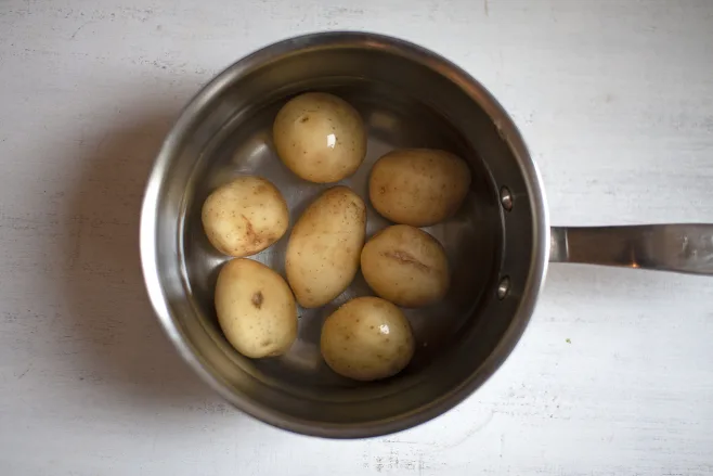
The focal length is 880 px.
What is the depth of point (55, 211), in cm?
44.8
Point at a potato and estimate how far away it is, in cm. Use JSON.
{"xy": [326, 246], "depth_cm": 42.8}
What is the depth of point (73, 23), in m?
0.457
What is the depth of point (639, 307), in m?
0.452
